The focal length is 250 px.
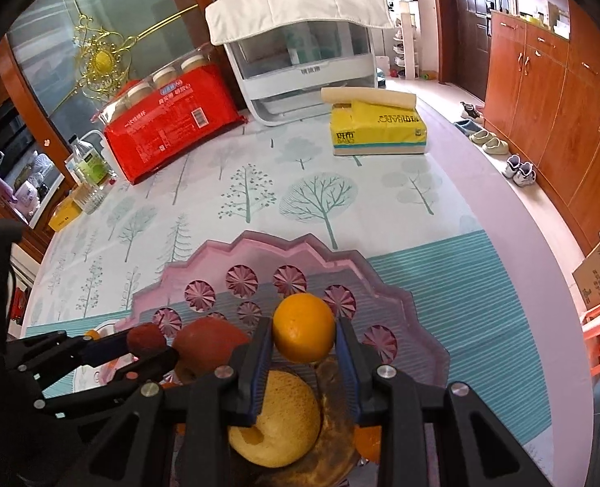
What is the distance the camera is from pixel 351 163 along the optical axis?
1.091 ft

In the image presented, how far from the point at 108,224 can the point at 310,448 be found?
543 millimetres

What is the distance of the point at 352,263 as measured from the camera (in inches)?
6.44

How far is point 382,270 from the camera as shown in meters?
0.230

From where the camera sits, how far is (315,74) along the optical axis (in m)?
0.354

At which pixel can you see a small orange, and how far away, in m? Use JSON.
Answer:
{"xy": [304, 328], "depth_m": 0.106}

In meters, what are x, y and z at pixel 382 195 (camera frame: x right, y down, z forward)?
(0.098, -0.059, 0.286)

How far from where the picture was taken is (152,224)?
367mm

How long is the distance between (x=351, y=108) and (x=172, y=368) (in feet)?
1.215

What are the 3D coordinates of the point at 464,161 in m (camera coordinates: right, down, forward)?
(0.238, -0.124, 0.293)

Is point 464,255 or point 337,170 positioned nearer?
point 464,255

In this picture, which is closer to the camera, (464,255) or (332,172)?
(464,255)

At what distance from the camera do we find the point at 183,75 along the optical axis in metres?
0.388

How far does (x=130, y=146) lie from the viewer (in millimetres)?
417

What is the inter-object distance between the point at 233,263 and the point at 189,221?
18.1 centimetres

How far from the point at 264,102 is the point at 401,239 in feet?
1.126

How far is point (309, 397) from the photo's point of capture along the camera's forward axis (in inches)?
5.22

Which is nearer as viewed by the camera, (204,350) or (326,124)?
(204,350)
